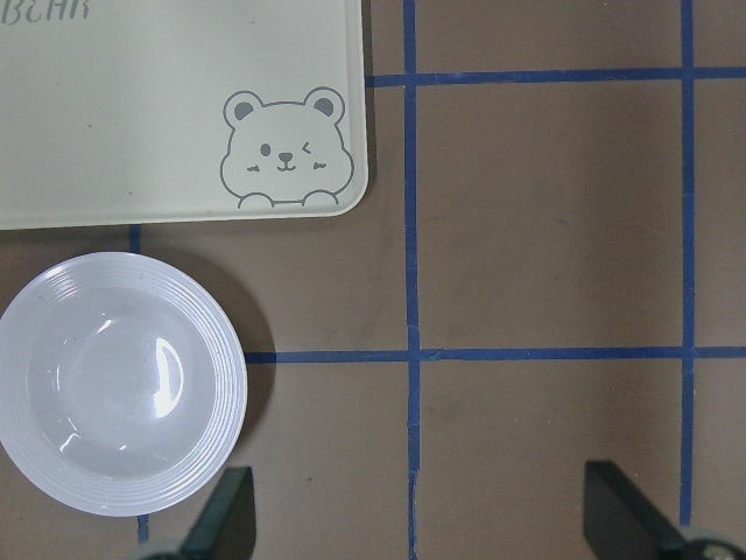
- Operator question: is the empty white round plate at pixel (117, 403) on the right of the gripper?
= no
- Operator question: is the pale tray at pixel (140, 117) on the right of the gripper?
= no
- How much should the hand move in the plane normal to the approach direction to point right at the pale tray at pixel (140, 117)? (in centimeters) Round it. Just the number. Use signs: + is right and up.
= (-22, 17)
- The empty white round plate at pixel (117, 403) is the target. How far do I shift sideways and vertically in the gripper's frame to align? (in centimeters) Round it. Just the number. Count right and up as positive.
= (-24, -8)
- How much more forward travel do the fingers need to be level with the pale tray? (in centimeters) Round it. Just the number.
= 32
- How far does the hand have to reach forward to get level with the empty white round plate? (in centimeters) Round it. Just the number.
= 31
